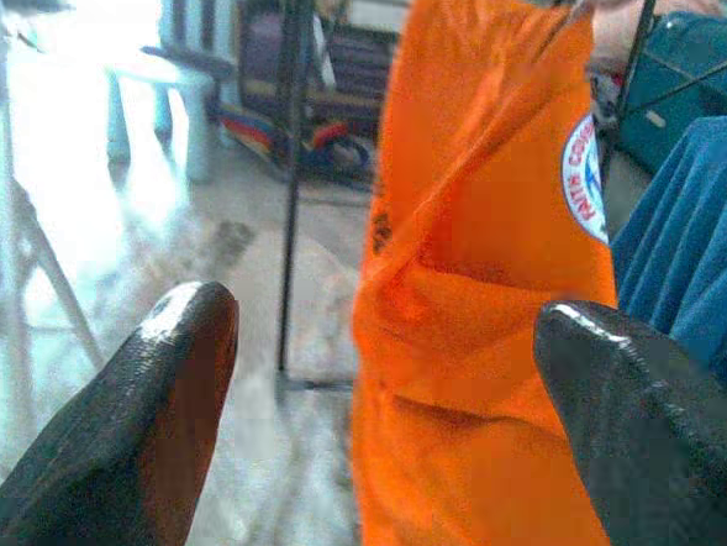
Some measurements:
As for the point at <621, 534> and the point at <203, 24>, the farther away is the point at <203, 24>.
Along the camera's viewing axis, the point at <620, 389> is 7.2cm out.
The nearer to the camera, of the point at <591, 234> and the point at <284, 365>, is the point at <591, 234>.
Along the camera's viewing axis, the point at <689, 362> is 7.0cm out.
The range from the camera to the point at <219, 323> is 8.7cm.
